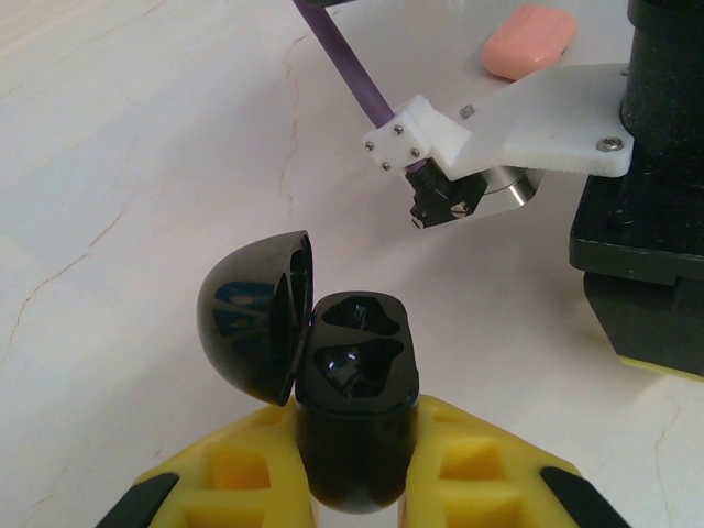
point (457, 101) camera range: 0.273m
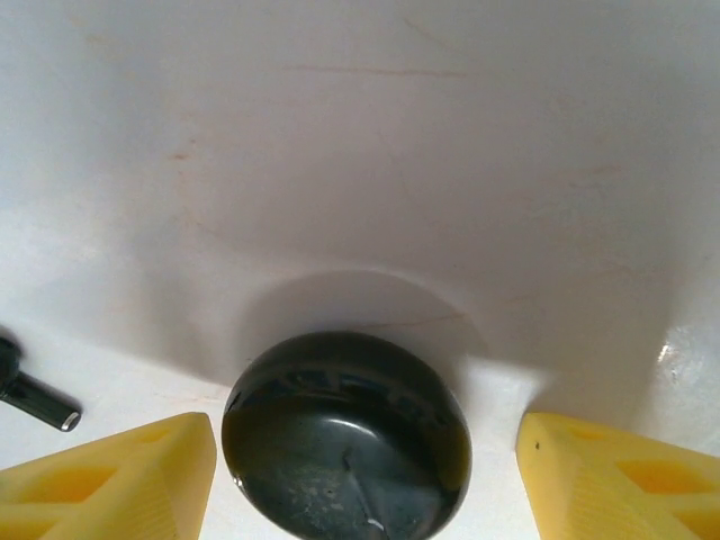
point (695, 441) camera range: 0.084m
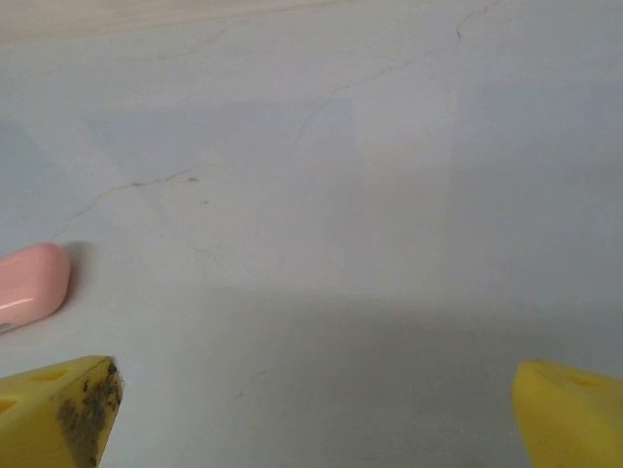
point (232, 215) camera range: 0.226m
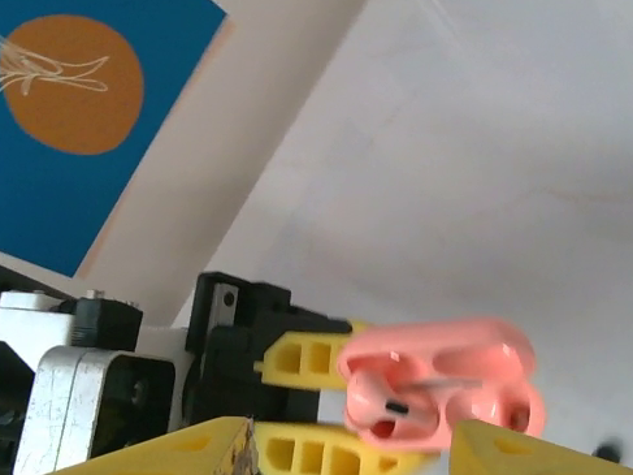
point (267, 341) camera range: 0.184m
